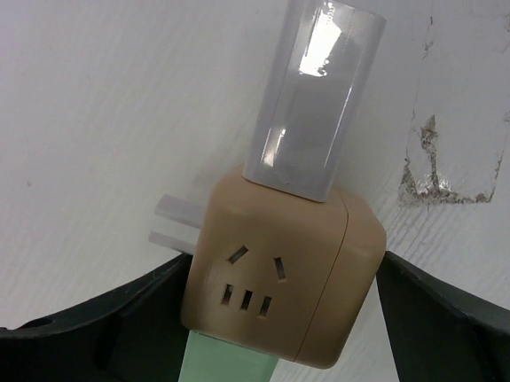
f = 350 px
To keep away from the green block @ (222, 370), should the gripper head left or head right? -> right
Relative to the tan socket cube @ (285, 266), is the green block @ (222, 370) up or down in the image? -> down
